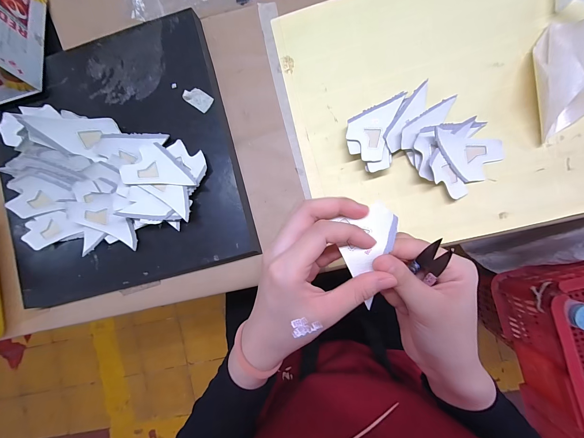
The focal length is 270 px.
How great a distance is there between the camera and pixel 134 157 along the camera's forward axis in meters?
0.318

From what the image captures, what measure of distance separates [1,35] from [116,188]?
20.3 centimetres

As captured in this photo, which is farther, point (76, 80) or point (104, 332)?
point (104, 332)

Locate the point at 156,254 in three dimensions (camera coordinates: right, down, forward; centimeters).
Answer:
(-16.1, 4.2, 31.7)

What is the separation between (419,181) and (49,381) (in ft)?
5.023

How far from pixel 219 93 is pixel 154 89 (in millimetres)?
76

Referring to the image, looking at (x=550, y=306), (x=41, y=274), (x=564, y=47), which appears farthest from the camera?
(x=550, y=306)

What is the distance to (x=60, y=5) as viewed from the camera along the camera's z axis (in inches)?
14.54

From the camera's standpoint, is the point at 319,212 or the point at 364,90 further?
the point at 364,90

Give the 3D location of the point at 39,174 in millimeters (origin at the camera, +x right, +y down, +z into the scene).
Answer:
(-277, -49, 295)

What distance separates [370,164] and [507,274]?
0.593 m

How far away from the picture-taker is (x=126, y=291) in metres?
0.341

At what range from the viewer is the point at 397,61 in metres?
0.315

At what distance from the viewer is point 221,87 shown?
0.340m

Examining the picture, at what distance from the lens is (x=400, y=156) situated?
313 millimetres

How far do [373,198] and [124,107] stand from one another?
318 millimetres

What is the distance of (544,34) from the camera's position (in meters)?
0.289

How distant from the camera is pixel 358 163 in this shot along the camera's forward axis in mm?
320

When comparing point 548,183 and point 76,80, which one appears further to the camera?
point 76,80

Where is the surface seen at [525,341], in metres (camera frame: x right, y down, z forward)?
(0.521, 0.273, 0.600)

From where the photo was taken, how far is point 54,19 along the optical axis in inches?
14.35

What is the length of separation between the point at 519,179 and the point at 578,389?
1.488ft

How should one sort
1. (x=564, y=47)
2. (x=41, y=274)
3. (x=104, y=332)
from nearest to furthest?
(x=564, y=47), (x=41, y=274), (x=104, y=332)
